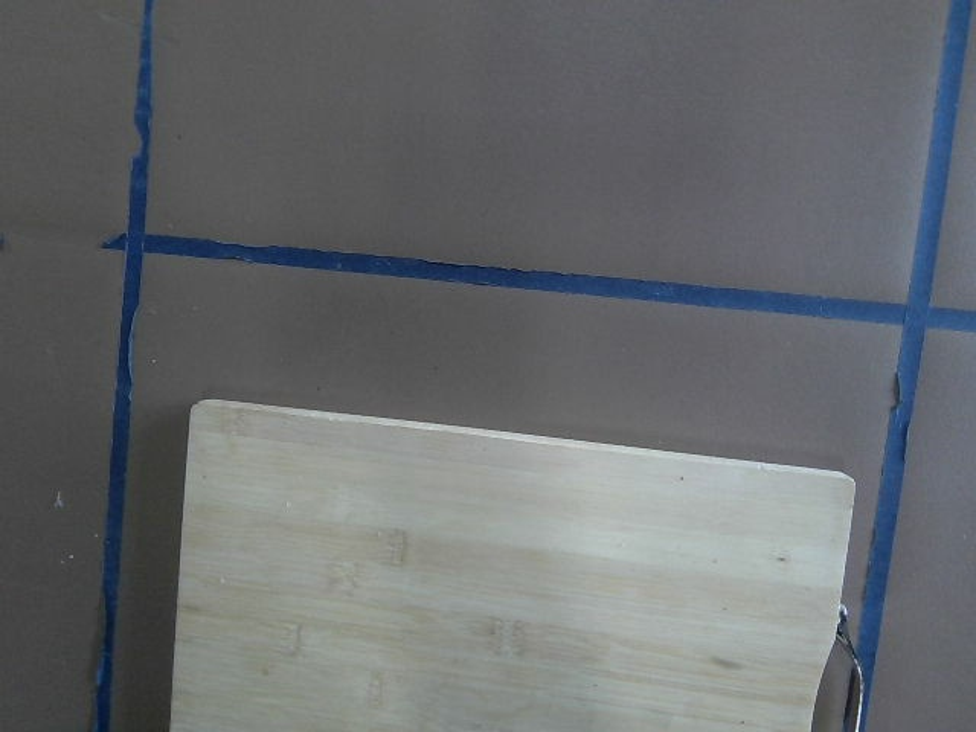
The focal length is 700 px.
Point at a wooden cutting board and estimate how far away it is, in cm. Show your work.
Position in the image: (388, 575)
Edges: (182, 565), (836, 615)
Span in pixels = sqrt((836 - 182)^2 + (615 - 565)^2) = 656 px
Actual span ≈ 33.1 cm
Depth = focal length * actual span / span in pixels = 700 * 33.1 / 656 = 35.3 cm
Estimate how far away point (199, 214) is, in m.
0.376
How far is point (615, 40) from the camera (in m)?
0.350
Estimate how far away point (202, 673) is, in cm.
37.3
